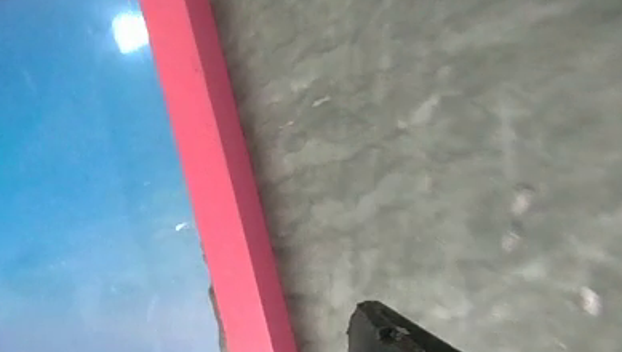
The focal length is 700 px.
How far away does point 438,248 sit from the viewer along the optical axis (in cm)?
26.4

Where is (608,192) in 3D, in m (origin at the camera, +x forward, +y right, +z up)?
(0.240, 0.094, -0.006)

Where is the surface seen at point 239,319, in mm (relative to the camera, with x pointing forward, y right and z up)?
(285, -30, -60)

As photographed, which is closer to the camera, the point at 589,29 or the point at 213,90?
the point at 589,29

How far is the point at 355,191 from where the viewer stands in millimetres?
273

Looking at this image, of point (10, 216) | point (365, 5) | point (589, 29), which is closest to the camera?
point (589, 29)

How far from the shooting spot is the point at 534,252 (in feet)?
0.825

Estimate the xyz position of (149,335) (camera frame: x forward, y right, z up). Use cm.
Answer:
(31.9, -7.7, -7.6)

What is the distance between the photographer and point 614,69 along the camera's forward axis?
23.4 centimetres

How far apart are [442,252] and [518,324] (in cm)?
3.6

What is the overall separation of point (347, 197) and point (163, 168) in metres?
0.083

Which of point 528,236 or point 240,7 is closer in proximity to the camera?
point 528,236

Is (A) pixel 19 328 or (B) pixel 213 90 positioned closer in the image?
(B) pixel 213 90

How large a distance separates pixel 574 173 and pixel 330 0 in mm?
104

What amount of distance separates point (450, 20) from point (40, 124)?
0.634 feet

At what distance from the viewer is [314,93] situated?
273 millimetres

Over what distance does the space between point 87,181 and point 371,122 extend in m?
0.141

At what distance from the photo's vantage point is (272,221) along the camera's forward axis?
28.8 cm

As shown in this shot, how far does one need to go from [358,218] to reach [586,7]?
0.103 meters

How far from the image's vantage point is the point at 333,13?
10.45 inches

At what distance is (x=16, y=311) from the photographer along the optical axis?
35.6cm

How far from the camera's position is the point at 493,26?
0.246 metres

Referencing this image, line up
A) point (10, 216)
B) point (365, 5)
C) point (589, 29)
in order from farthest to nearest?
point (10, 216), point (365, 5), point (589, 29)
